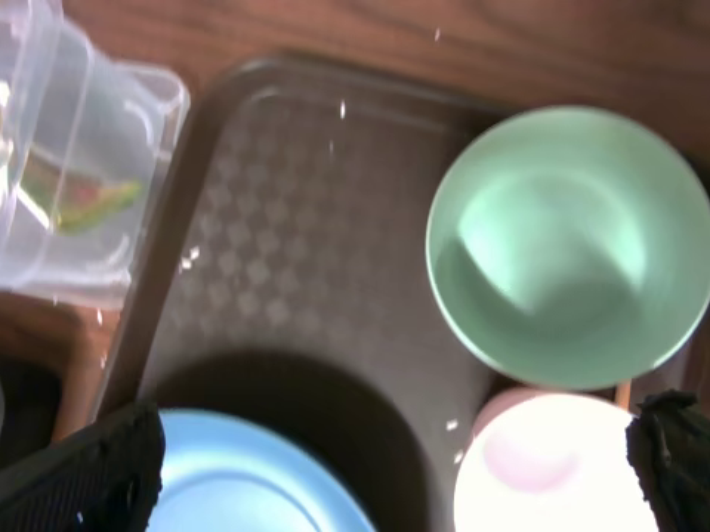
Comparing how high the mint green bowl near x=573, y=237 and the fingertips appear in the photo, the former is higher.
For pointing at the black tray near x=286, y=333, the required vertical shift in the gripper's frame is down.
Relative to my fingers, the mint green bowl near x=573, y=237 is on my right.
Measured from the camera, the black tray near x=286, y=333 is 26.4 centimeters away.
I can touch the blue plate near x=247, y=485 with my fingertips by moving 7.7 centimeters to the left, 14.4 centimeters down and 11.2 centimeters forward.
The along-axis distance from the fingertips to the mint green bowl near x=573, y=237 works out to 16.1 centimeters.
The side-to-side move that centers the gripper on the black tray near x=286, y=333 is 5.8 centimeters to the left.
